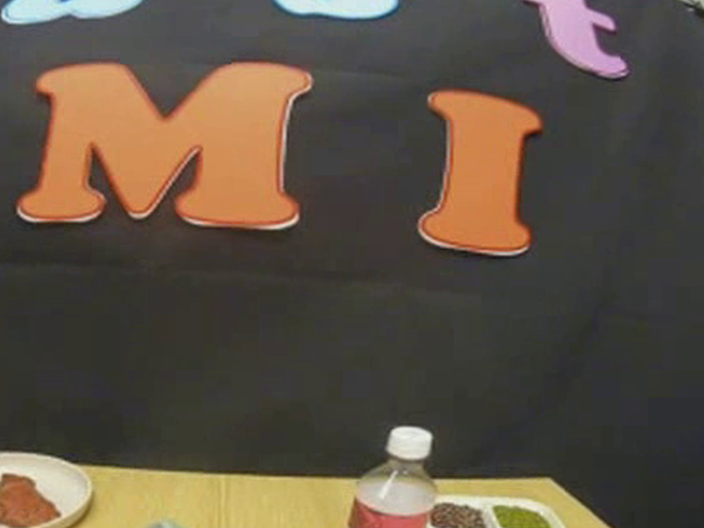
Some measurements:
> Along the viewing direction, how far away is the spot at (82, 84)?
61 centimetres
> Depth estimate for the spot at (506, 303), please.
71 centimetres
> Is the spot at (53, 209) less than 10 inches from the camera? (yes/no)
no
